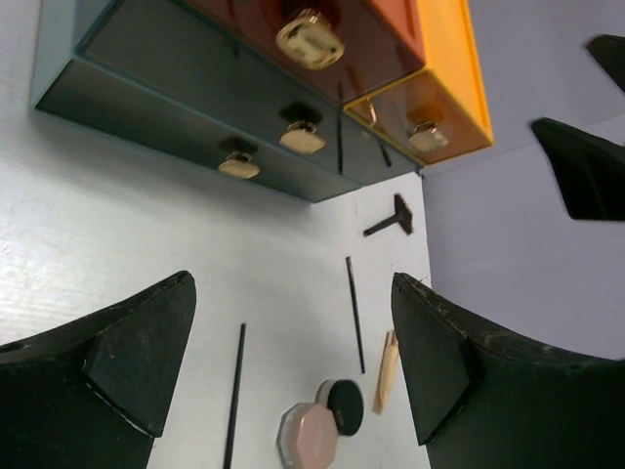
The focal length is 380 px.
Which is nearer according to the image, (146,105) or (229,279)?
(146,105)

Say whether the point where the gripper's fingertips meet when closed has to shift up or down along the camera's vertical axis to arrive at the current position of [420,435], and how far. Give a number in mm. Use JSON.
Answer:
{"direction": "down", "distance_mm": 40}

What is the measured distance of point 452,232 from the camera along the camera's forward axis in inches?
33.42

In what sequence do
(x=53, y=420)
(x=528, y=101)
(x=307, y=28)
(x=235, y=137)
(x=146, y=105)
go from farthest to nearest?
(x=528, y=101), (x=235, y=137), (x=146, y=105), (x=307, y=28), (x=53, y=420)

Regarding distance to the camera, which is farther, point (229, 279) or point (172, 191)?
point (229, 279)

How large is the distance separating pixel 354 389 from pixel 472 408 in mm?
410

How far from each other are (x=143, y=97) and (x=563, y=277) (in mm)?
741

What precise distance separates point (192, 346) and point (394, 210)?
488 mm

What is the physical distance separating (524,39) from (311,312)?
0.521 metres

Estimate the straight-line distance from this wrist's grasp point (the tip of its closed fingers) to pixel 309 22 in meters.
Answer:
0.139

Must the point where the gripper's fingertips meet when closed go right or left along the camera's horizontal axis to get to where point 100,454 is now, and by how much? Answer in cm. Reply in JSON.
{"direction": "left", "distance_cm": 4.0}

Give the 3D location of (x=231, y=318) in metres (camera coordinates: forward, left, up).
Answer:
(0.376, 0.072, -0.078)

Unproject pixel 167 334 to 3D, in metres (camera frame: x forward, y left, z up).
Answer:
(0.119, 0.043, -0.030)

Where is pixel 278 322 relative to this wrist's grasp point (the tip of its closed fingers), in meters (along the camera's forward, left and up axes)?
(0.275, 0.024, -0.077)

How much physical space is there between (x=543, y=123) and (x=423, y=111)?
9.4cm

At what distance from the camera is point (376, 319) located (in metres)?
0.584

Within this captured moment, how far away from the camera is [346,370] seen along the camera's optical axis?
498 mm

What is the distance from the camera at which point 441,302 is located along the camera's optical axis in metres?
0.109

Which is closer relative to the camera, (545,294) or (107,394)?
(107,394)

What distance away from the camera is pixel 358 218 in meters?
0.612

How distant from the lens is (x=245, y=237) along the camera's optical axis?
41.4 cm

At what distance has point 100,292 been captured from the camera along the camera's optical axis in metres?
0.287

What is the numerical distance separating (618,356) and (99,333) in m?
0.782

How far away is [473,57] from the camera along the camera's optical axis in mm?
380

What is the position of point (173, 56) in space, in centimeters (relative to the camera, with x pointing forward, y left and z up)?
(23.3, 8.1, 11.2)

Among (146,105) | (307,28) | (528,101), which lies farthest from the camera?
(528,101)

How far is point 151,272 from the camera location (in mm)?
322
